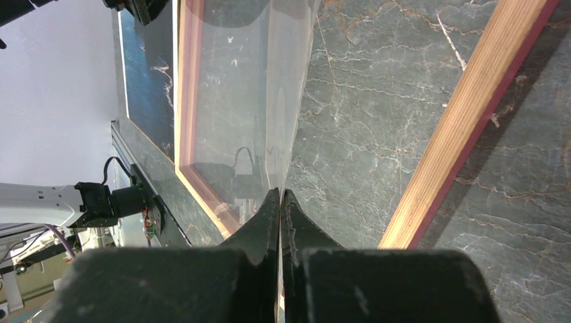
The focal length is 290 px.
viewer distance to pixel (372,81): 193 mm.
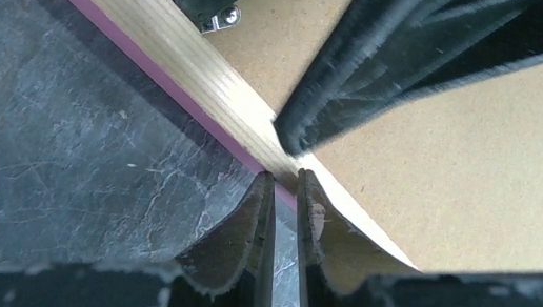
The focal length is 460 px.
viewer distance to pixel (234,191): 162 mm.
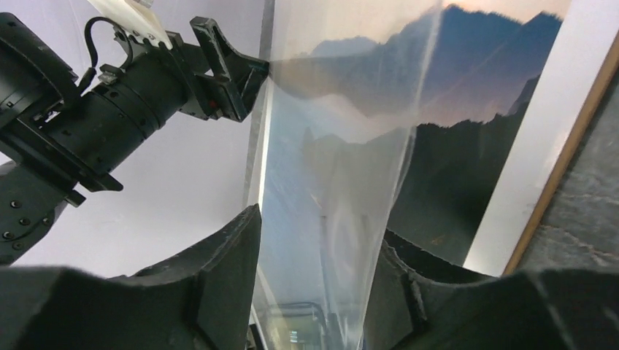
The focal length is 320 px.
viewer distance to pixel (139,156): 495 mm.
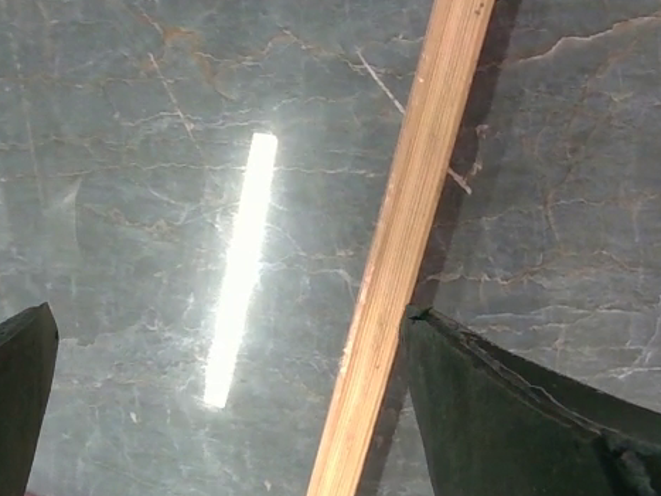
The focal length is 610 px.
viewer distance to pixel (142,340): 281 mm.
